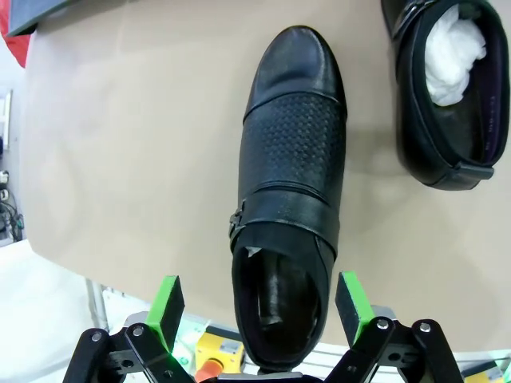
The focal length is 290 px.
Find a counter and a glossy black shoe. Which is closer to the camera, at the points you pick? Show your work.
Counter: at (119, 159), depth ~ 31.0 cm
Glossy black shoe: at (291, 159), depth ~ 19.2 cm
Compare the depths: 19.2 < 31.0
Closer: glossy black shoe
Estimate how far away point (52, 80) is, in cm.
33.0
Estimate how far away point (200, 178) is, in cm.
28.4
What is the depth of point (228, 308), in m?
0.300
